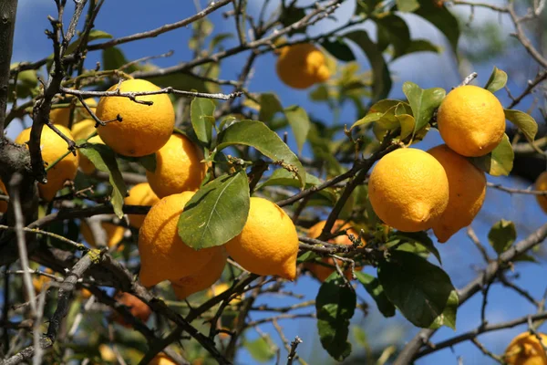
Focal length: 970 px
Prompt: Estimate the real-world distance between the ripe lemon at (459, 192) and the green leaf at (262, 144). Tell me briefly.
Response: Looks like 17.4 cm.

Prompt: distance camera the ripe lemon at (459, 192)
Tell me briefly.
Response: 82.6 cm.

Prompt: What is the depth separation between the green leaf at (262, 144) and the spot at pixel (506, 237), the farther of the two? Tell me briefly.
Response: Approximately 25.1 cm.

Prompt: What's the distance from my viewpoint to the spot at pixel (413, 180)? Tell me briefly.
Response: Around 77.8 cm.

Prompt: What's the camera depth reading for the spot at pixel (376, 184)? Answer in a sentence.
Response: It's roughly 80.1 cm from the lens.

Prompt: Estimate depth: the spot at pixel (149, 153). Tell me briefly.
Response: Estimated at 85.8 cm.

